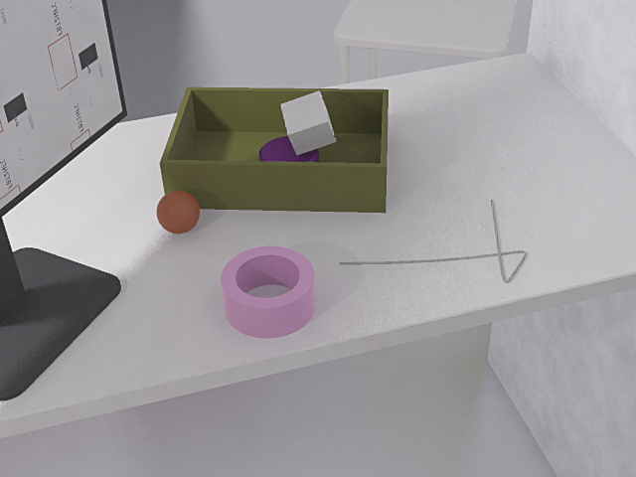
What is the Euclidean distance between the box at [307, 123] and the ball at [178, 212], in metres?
0.22
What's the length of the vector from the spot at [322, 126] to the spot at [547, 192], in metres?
0.32
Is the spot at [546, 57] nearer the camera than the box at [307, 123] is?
nope
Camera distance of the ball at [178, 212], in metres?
1.18
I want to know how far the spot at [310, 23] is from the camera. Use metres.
3.42
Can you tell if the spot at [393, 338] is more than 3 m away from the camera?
nope
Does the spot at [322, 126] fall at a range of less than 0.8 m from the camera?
nope
